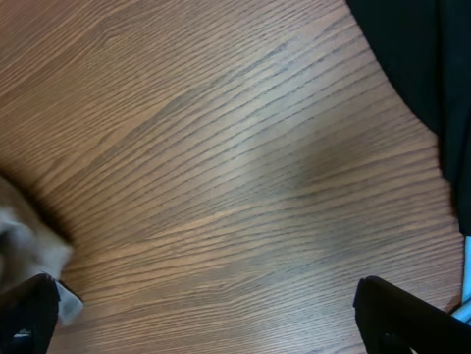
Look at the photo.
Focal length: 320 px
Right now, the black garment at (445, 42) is 0.25m from the gripper tips.
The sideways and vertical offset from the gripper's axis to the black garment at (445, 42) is 0.17m to the right and 0.06m up.
